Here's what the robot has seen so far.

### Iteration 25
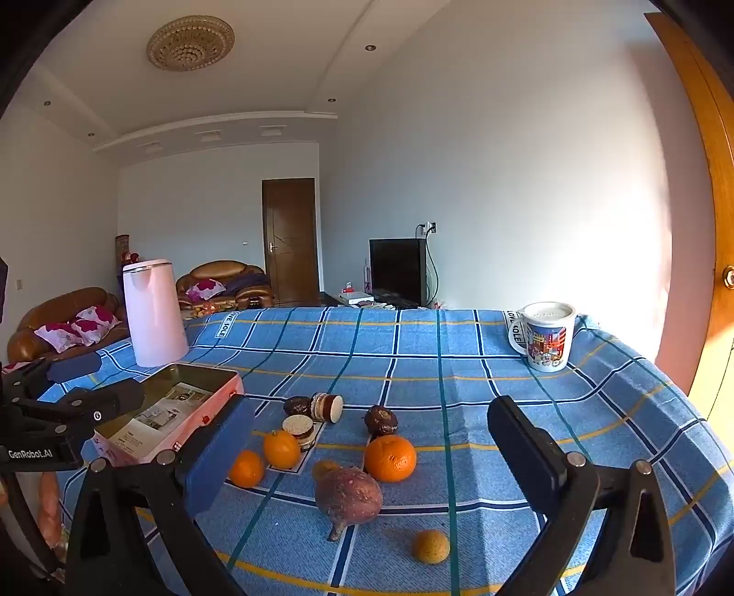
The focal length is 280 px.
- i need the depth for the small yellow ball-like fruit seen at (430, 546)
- 13.7 cm.
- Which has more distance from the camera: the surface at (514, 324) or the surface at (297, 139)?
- The surface at (297, 139).
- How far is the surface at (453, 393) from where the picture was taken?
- 35.8 cm.

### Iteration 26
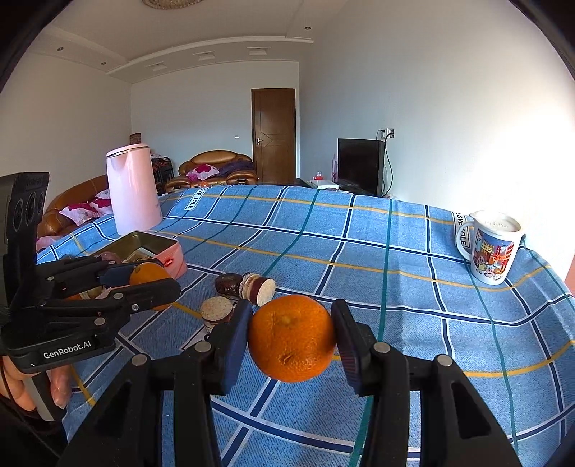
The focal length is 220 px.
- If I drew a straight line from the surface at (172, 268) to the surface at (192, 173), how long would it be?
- 352.0 cm.
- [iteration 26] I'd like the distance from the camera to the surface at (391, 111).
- 135.2 cm.

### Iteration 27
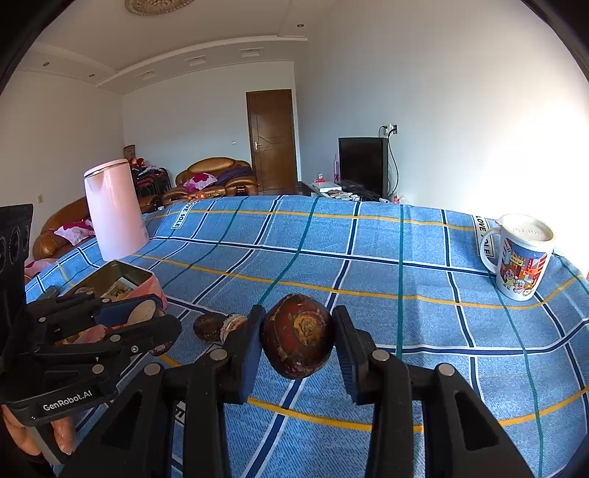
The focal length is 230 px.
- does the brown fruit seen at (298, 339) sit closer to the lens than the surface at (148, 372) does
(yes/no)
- No.

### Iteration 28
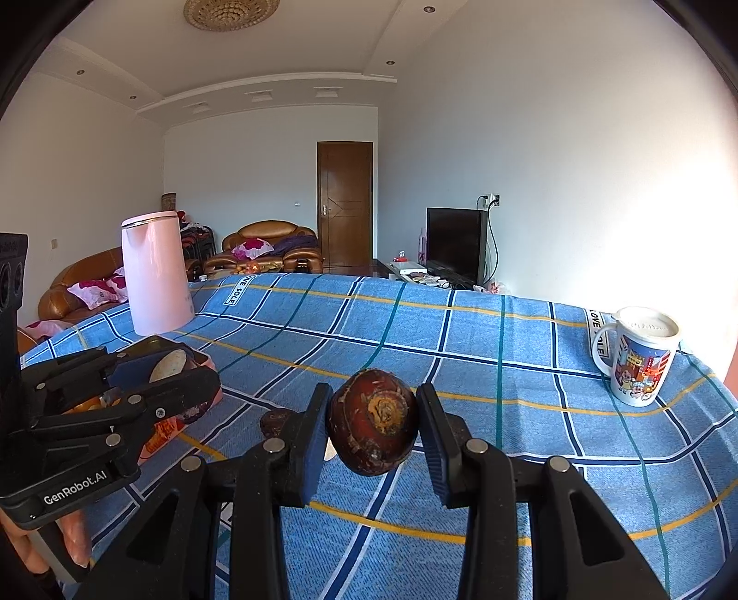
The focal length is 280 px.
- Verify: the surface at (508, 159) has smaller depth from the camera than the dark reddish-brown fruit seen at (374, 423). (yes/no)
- No.
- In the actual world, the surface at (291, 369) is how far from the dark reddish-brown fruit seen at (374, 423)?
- 24.8 cm.
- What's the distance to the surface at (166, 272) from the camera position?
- 40.2 cm.
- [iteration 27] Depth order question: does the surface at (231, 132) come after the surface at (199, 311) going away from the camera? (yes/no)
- Yes.
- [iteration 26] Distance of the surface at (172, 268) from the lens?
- 27.7 cm.
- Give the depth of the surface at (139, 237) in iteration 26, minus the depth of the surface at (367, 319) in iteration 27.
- 12.6 cm.
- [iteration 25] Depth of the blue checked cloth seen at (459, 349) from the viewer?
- 48.8 cm.
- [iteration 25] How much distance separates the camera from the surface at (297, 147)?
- 396.4 cm.
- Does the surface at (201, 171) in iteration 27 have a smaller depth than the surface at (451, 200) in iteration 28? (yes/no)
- No.
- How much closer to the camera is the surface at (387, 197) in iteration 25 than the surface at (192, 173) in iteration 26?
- 91.6 cm.
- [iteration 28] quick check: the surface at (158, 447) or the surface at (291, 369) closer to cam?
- The surface at (158, 447).
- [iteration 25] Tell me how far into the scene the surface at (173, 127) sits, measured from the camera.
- 239.5 cm.
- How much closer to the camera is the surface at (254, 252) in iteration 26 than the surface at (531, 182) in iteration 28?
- 82.6 cm.
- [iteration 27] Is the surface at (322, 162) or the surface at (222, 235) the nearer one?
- The surface at (222, 235).
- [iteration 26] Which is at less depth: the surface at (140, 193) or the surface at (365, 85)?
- The surface at (140, 193).
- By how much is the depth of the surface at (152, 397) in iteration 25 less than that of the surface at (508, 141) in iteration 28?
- 94.3 cm.
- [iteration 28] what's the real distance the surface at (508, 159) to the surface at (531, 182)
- 24.6 cm.
